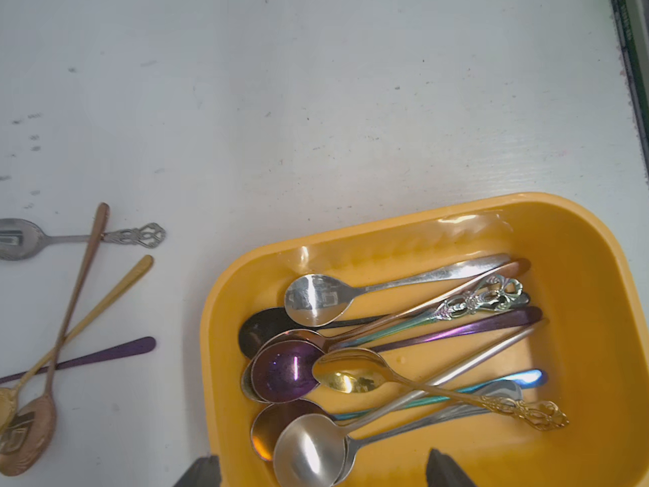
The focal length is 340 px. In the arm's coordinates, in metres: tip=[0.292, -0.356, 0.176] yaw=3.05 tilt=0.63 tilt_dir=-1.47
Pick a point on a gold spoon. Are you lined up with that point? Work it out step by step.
Gold spoon: pixel (353, 380)
Spot straight below the gripper: (328, 378)
Gap right in the image ≈ 0.017 m
Gap up in the image ≈ -0.001 m
Image right, in the arm's axes = (cos(yaw), sin(yaw)) = (cos(3.05), sin(3.05)) = (-0.996, 0.091)
Image up, in the arm's axes = (-sin(yaw), cos(yaw)) = (-0.091, -0.996)
Move = gap right · image right + gap up · image up = 0.017 · (-0.996, 0.091) + (-0.001) · (-0.091, -0.996) = (-0.017, 0.003) m
Target = tip + move = (0.292, -0.356) + (-0.017, 0.003) = (0.275, -0.353) m
Length of the move = √((-0.017)² + 0.003²) = 0.017 m
Lined up (within 0.02 m)? 0.017 < 0.02, so yes
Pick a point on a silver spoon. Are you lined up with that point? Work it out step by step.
Silver spoon: pixel (3, 237)
Spot straight below the gripper: (328, 378)
Gap right in the image ≈ -0.281 m
Gap up in the image ≈ 0.105 m
Image right, in the arm's axes = (cos(yaw), sin(yaw)) = (cos(3.05), sin(3.05)) = (-0.996, 0.091)
Image up, in the arm's axes = (-sin(yaw), cos(yaw)) = (-0.091, -0.996)
Move = gap right · image right + gap up · image up = -0.281 · (-0.996, 0.091) + 0.105 · (-0.091, -0.996) = (0.270, -0.130) m
Target = tip + move = (0.292, -0.356) + (0.270, -0.130) = (0.562, -0.486) m
Length of the move = √(0.270² + (-0.130)²) = 0.300 m
Lined up (within 0.02 m)? 0.300 ≥ 0.02, so no
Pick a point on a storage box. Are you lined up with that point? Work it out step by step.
Storage box: pixel (609, 241)
Spot straight below the gripper: (328, 378)
Gap right in the image ≈ 0.155 m
Gap up in the image ≈ 0.075 m
Image right, in the arm's axes = (cos(yaw), sin(yaw)) = (cos(3.05), sin(3.05)) = (-0.996, 0.091)
Image up, in the arm's axes = (-sin(yaw), cos(yaw)) = (-0.091, -0.996)
Move = gap right · image right + gap up · image up = 0.155 · (-0.996, 0.091) + 0.075 · (-0.091, -0.996) = (-0.161, -0.061) m
Target = tip + move = (0.292, -0.356) + (-0.161, -0.061) = (0.131, -0.417) m
Length of the move = √((-0.161)² + (-0.061)²) = 0.172 m
Lined up (within 0.02 m)? 0.172 ≥ 0.02, so no
